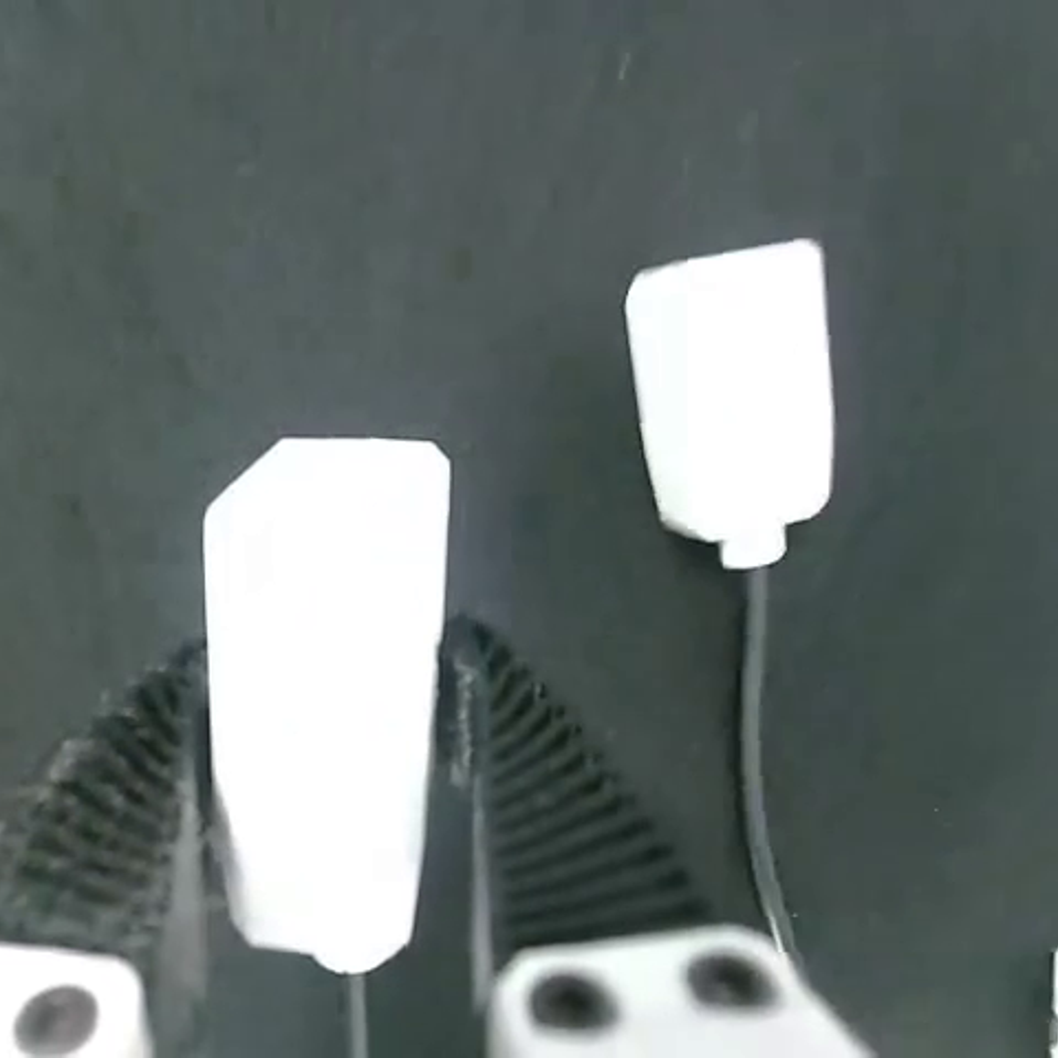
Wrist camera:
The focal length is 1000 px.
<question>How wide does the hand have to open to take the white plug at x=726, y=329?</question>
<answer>around 33 millimetres</answer>
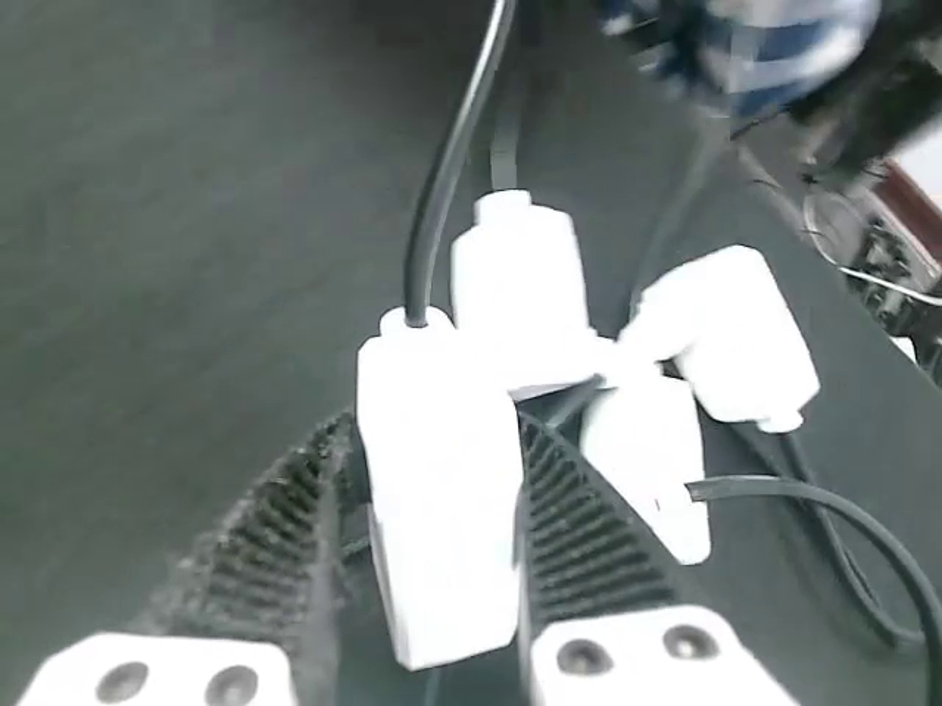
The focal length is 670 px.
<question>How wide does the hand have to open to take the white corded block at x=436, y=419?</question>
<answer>around 26 millimetres</answer>
